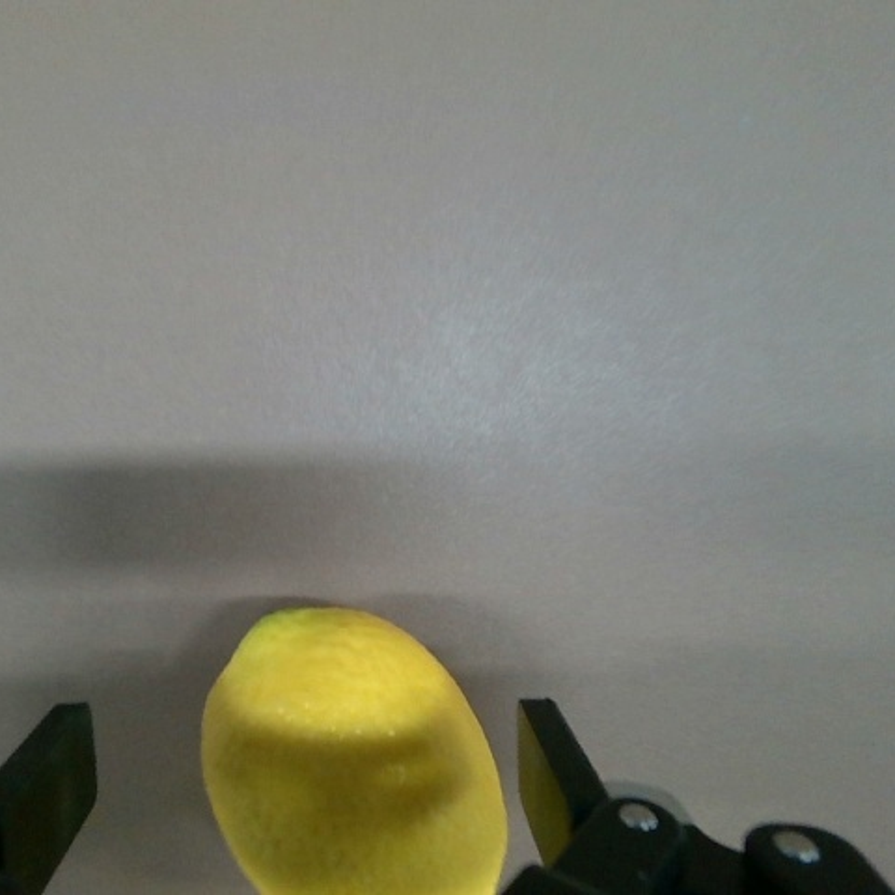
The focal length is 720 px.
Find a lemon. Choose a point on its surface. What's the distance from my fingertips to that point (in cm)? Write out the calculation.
Where the fingertips would meet: at (307, 713), depth ≈ 16.4 cm
Lemon: at (347, 765), depth ≈ 15.6 cm
Ahead = object depth − fingertip depth = 15.6 − 16.4 = -0.8 cm
Right of the fingertips ≈ 0.9 cm
Down from the fingertips ≈ 0.8 cm
Distance = √(ahead² + right² + down²) = √((-0.8)² + 0.9² + 0.8²) = 1.4 cm
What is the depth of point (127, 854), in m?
0.199
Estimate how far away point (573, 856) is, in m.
0.095
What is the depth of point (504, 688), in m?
0.199
